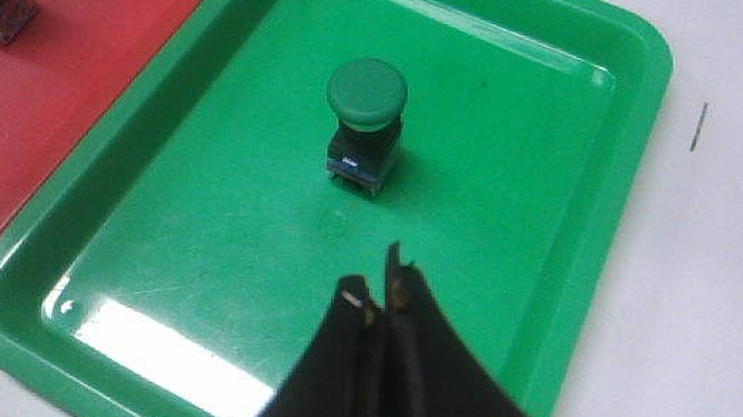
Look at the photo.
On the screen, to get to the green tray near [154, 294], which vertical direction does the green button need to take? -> down
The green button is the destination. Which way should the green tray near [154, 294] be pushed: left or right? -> right
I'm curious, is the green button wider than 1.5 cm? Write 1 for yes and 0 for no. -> 1
